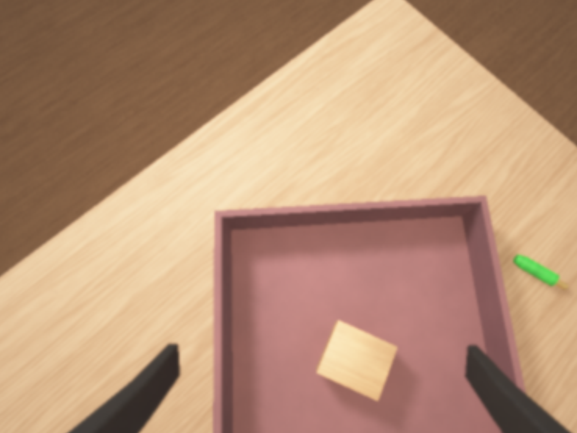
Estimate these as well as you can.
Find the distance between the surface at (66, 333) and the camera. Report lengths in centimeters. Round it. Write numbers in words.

Twenty-nine centimetres

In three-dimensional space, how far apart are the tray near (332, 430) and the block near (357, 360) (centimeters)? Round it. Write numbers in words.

Six centimetres

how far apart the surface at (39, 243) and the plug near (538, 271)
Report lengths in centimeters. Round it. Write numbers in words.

One hundred twenty-one centimetres

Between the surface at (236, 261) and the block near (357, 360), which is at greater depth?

The surface at (236, 261)

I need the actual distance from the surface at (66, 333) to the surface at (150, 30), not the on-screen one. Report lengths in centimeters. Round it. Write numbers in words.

One hundred twenty-six centimetres

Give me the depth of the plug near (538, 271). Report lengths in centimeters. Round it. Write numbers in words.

Twenty-seven centimetres

